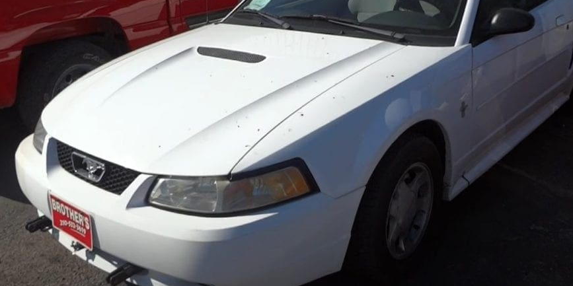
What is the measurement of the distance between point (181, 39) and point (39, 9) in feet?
3.84

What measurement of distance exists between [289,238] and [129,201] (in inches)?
24.4

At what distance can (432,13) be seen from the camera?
347 cm

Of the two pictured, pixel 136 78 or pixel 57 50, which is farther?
pixel 57 50

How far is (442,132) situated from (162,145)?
1.38 m

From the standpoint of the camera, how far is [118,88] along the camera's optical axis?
10.0ft

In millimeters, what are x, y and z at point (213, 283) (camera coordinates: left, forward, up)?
(268, 2392, -515)

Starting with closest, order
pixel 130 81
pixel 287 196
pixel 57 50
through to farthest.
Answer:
pixel 287 196 < pixel 130 81 < pixel 57 50

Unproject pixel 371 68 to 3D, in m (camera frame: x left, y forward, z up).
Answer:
(-0.38, 2.96, 0.34)

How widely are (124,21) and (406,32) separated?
7.71 feet

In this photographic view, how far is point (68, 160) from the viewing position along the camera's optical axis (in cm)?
277

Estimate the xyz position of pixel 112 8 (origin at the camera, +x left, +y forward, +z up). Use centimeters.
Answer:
(128, 470, 99)

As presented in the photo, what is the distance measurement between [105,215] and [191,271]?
1.36ft

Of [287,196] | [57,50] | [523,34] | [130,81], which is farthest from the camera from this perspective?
[57,50]

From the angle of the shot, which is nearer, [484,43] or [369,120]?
[369,120]

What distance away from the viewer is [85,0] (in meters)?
4.51

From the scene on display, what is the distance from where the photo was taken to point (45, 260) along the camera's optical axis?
332 cm

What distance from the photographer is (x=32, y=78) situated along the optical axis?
4.45 meters

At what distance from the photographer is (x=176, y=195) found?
2413 mm

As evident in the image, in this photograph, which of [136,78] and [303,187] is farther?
[136,78]

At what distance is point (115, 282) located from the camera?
8.15 ft

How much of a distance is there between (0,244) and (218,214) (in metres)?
1.75

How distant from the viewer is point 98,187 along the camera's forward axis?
8.47 feet
